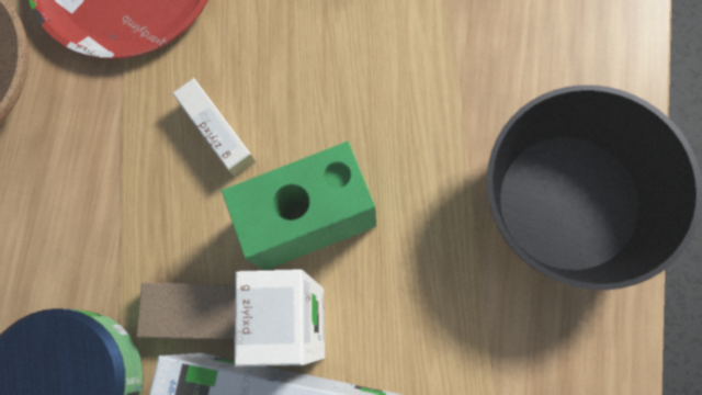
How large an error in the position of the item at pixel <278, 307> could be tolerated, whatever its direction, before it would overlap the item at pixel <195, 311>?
7 mm
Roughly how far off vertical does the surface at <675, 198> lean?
15°
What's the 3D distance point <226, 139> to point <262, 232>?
83 mm
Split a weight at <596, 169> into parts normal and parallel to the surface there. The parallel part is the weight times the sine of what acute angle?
0°
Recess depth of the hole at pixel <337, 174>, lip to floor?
6 mm
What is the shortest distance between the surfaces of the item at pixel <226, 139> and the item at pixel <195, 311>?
69 mm
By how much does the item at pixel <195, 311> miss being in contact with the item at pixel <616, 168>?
141 mm
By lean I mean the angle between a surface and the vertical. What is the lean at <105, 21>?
90°
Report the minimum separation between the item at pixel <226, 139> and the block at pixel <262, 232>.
23 mm
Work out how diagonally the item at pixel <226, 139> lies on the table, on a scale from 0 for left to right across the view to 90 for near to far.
53°
